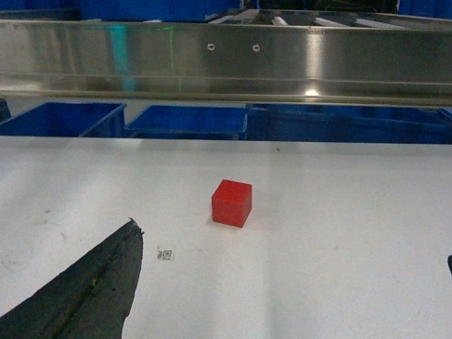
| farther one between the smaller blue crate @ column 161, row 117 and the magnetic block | smaller blue crate |
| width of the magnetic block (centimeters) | 4 |
